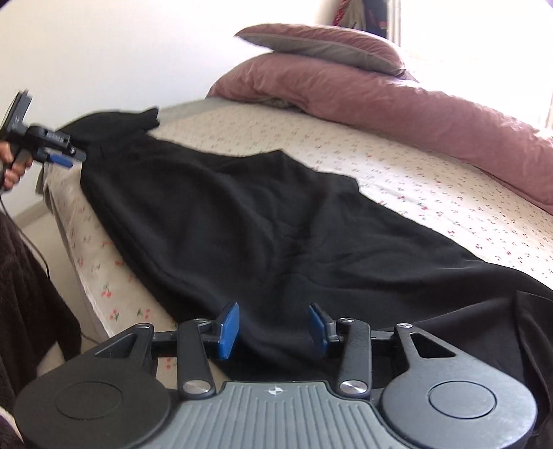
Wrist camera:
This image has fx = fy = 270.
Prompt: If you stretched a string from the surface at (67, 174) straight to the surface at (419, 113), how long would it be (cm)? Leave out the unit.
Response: 83.5

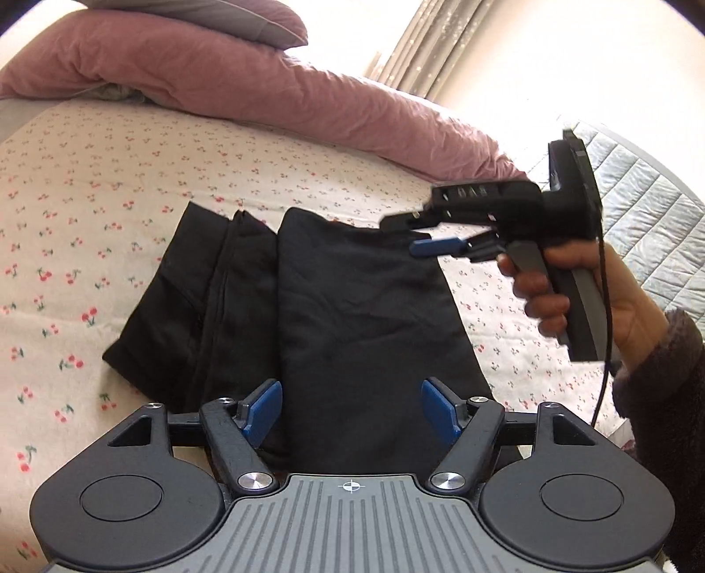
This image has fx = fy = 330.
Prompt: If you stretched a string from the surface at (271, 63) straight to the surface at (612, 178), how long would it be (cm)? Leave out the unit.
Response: 143.2

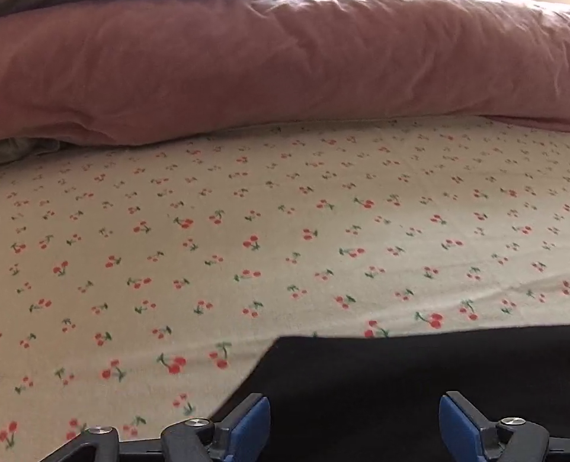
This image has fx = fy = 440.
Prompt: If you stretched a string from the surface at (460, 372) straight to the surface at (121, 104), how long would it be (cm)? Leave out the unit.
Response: 44.6

